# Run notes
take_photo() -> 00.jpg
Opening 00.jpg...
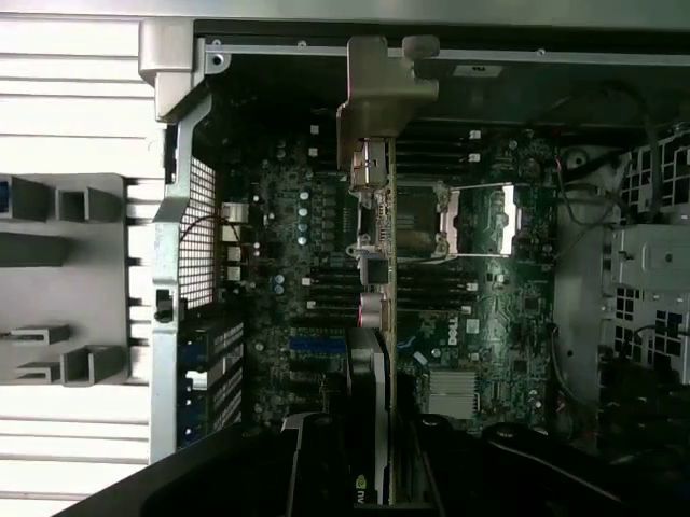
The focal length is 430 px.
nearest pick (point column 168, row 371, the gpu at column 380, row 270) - the gpu at column 380, row 270
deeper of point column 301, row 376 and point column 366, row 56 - point column 301, row 376
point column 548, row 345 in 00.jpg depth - 39.4 cm
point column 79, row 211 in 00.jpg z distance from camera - 39.2 cm
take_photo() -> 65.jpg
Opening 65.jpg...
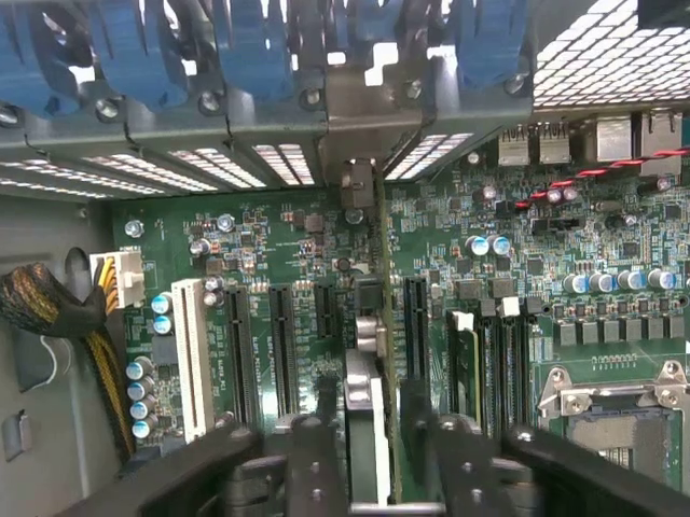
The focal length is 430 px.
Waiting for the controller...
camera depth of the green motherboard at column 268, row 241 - 19.5 cm
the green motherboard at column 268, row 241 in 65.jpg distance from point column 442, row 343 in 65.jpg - 9.4 cm
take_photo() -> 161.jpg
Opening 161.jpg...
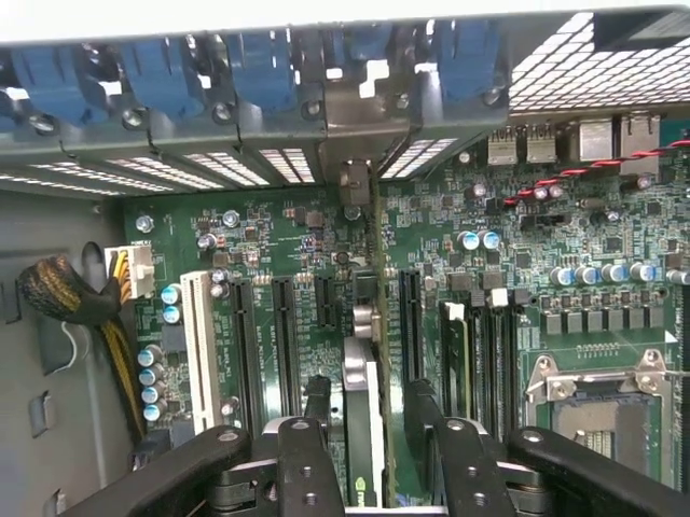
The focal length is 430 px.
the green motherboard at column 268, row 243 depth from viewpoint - 20.7 cm
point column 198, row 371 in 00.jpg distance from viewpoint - 28.9 cm
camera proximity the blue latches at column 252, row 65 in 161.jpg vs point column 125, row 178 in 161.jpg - the blue latches at column 252, row 65 in 161.jpg
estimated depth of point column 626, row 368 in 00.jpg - 32.8 cm
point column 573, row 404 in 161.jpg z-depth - 21.4 cm
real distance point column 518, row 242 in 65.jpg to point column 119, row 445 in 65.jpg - 20.8 cm
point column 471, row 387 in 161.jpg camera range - 21.4 cm
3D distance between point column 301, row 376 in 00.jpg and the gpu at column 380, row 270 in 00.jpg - 28.0 cm
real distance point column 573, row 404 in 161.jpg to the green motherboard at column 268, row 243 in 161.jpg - 17.4 cm
